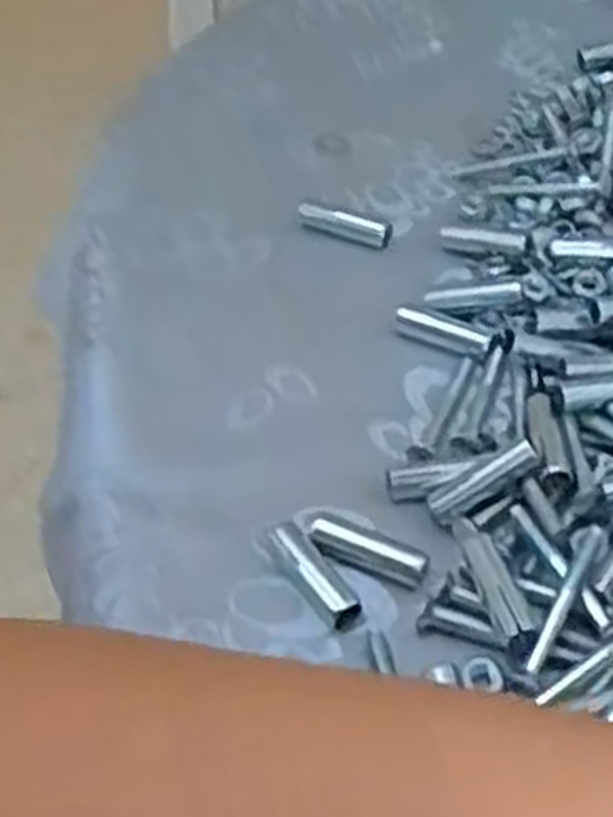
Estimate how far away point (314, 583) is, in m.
0.372
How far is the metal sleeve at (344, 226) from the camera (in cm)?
50.1
